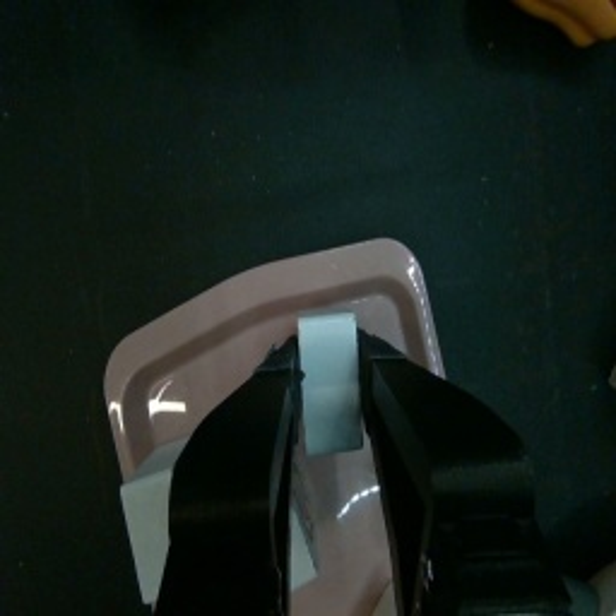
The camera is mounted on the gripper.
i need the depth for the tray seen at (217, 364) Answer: Around 6.7 in.
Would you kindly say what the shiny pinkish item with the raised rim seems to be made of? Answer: It seems to be made of glossy plastic.
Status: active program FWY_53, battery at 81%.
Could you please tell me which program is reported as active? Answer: Program FWY_53
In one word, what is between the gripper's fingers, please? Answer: Block
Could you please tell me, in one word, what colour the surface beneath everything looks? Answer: Black
